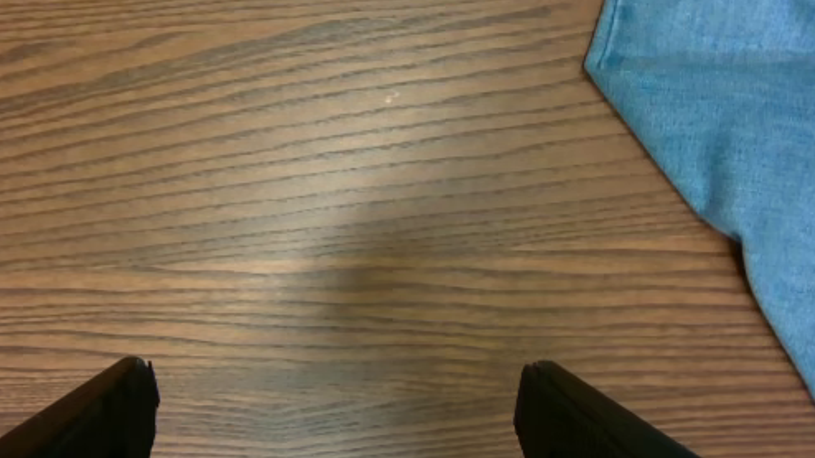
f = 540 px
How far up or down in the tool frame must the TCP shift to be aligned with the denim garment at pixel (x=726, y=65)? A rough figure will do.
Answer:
It's 0.02 metres up.
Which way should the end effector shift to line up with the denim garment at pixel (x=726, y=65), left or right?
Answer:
Right!
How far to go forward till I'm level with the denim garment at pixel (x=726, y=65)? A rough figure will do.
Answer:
0.18 metres or so.
